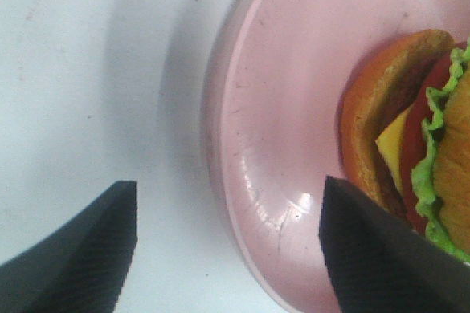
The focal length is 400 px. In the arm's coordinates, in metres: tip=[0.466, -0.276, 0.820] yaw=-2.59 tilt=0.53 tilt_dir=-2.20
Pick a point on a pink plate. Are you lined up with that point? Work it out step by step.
Pink plate: pixel (294, 64)
Going straight down, the gripper lands at: (155, 152)
Offset right in the picture ~ 0.073 m
Offset up in the picture ~ 0.037 m
Picture right, in the arm's axes = (cos(yaw), sin(yaw)) = (cos(-2.59), sin(-2.59)) = (-0.852, -0.524)
Picture up, in the arm's axes = (-sin(yaw), cos(yaw)) = (0.524, -0.852)
Move = offset right * picture right + offset up * picture up = 0.073 * (-0.852, -0.524) + 0.037 * (0.524, -0.852) = (-0.043, -0.070) m
New position = tip + move = (0.466, -0.276) + (-0.043, -0.070) = (0.423, -0.346) m
Distance to move = sqrt((-0.043)**2 + (-0.070)**2) = 0.082 m
Lined up (within 0.02 m)? 0.082 >= 0.02, so no
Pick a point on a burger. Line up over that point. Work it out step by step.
Burger: pixel (431, 144)
Going straight down, the gripper lands at: (155, 152)
Offset right in the picture ~ 0.099 m
Offset up in the picture ~ 0.007 m
Picture right, in the arm's axes = (cos(yaw), sin(yaw)) = (cos(-2.59), sin(-2.59)) = (-0.852, -0.524)
Picture up, in the arm's axes = (-sin(yaw), cos(yaw)) = (0.524, -0.852)
Move = offset right * picture right + offset up * picture up = 0.099 * (-0.852, -0.524) + 0.007 * (0.524, -0.852) = (-0.081, -0.058) m
New position = tip + move = (0.466, -0.276) + (-0.081, -0.058) = (0.385, -0.334) m
Distance to move = sqrt((-0.081)**2 + (-0.058)**2) = 0.100 m
Lined up before moving (within 0.02 m)? 0.100 >= 0.02, so no
